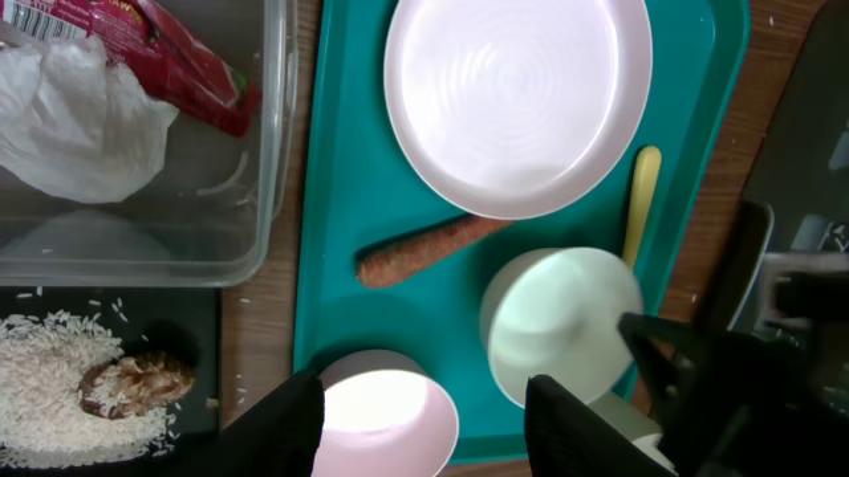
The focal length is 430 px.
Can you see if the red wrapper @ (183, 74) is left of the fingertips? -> Yes
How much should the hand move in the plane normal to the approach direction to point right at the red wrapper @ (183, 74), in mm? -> Left: 127 millimeters and up: 51 millimeters
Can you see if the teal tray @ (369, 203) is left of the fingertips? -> Yes
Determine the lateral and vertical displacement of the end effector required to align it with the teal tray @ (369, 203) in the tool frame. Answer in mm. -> Left: 38 millimeters and down: 36 millimeters
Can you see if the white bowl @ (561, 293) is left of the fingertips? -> No
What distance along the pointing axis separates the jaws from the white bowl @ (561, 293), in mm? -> 200 millimeters
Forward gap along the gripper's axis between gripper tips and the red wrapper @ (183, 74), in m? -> 0.169 meters
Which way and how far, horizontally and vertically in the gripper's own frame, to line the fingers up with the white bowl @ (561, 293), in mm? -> Right: 102 millimeters and down: 105 millimeters
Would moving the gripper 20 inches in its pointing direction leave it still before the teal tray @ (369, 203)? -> No
